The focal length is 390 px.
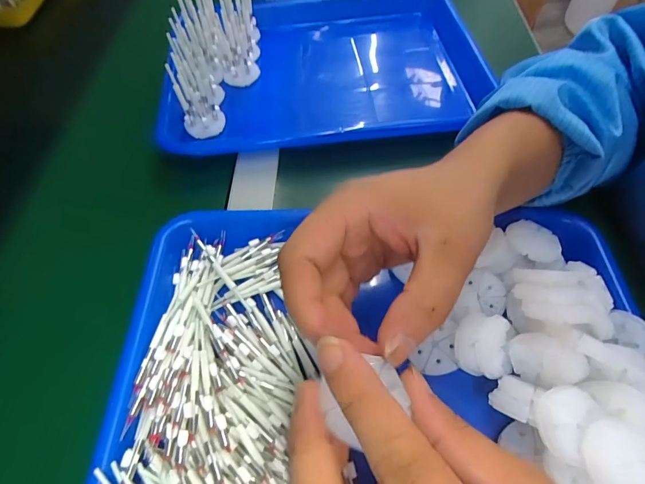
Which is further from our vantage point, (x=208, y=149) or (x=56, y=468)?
(x=56, y=468)

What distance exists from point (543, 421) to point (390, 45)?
444mm

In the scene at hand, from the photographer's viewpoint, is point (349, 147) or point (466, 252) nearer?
point (466, 252)

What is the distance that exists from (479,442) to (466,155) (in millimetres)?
155

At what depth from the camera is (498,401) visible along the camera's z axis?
22.6 centimetres

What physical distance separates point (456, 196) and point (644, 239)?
213mm

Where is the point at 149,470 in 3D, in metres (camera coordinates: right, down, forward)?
(-0.094, 0.124, 0.213)

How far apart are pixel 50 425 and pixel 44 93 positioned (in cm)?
54.7

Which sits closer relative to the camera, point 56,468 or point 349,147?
point 349,147

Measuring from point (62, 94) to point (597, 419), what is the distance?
757 mm

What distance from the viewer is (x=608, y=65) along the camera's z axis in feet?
0.92

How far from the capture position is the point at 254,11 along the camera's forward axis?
0.46 m

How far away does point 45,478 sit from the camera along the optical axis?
63.4 cm

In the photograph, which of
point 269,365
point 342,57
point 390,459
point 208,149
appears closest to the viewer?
point 390,459

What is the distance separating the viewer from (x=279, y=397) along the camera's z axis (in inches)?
9.37

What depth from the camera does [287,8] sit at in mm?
482

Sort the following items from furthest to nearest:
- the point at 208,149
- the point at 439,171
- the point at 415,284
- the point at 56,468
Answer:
the point at 56,468 > the point at 208,149 > the point at 439,171 > the point at 415,284

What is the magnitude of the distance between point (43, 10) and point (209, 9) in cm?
34.8

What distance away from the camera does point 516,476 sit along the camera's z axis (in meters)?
0.15

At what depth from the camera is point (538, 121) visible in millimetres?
258

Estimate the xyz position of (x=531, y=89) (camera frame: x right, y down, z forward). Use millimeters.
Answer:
(142, -103, 266)

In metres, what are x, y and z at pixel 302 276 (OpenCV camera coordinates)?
(-0.009, 0.015, 0.176)

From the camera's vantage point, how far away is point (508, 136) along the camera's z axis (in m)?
0.24
